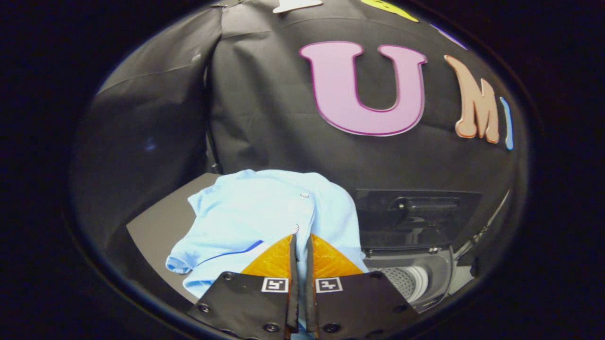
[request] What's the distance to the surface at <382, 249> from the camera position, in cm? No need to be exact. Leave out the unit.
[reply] 34
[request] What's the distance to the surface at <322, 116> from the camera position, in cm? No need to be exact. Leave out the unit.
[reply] 35
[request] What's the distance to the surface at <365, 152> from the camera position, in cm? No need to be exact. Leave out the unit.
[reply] 37
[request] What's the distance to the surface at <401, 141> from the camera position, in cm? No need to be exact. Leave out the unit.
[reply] 33
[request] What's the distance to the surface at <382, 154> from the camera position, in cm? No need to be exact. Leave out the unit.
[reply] 36
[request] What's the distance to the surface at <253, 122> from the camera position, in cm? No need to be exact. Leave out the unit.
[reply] 39
